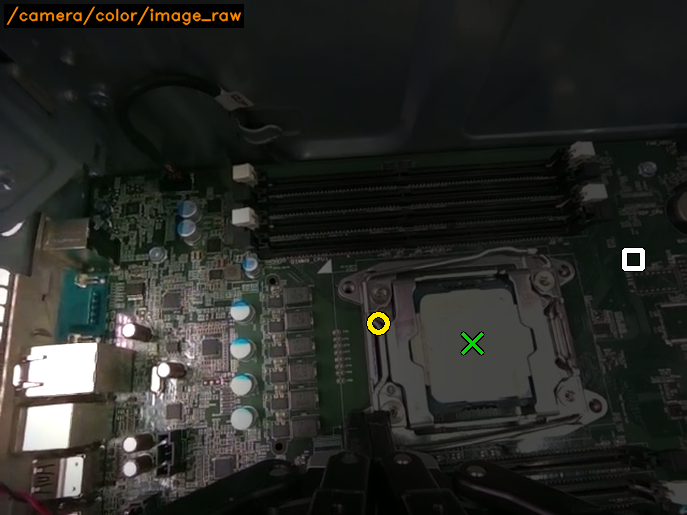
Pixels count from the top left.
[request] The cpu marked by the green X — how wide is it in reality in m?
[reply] ~0.050 m.
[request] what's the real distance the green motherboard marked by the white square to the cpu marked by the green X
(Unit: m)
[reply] ~0.088 m.
